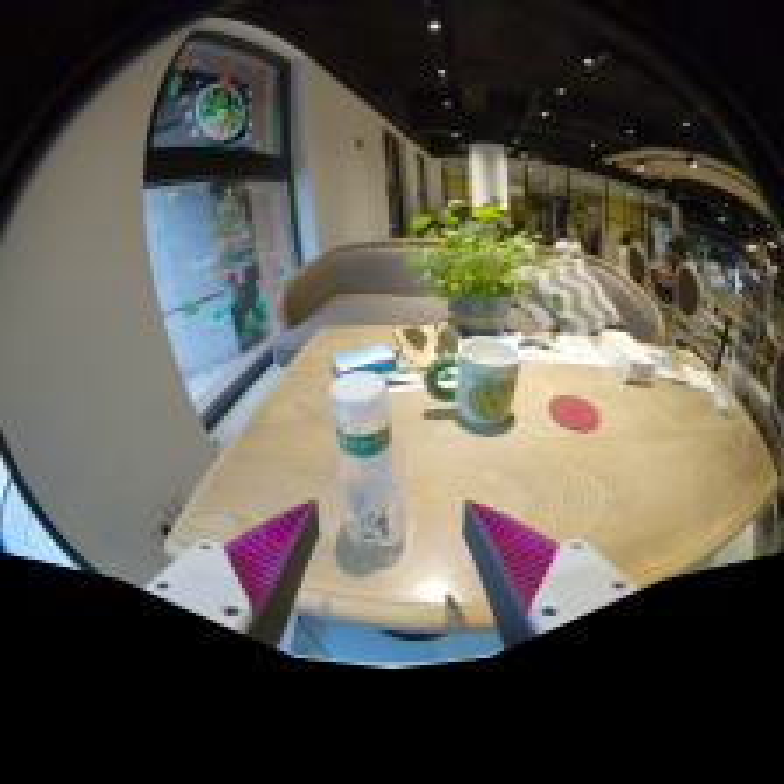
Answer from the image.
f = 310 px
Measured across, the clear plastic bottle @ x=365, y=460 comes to five centimetres.
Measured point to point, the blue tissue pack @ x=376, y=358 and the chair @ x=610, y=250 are four hundred nine centimetres apart.
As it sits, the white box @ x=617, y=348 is five centimetres tall.
